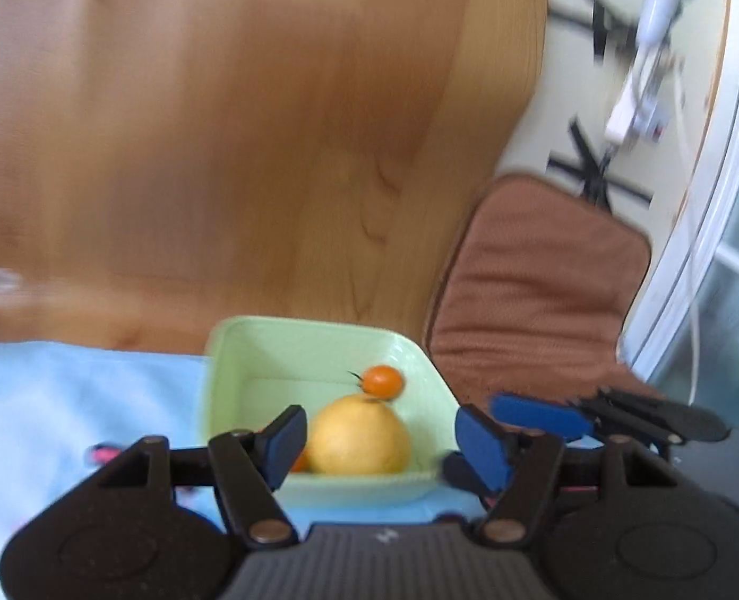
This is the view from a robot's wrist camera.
The distance of the surface at (341,126) from the surface at (50,276) is about 315 mm.
The distance of the surface at (642,547) from the surface at (155,348) is about 378 mm.
The distance of the surface at (425,266) from the surface at (515,36) is about 260 mm.
Judging by eye, the surface at (642,547) is 44 mm from the camera.
The range from the camera to the surface at (341,126) is 310 mm.
The z-distance from the camera to the surface at (155,348) is 331 mm.
The depth at the surface at (50,276) is 298 mm.
The depth of the surface at (515,36) is 292 mm.
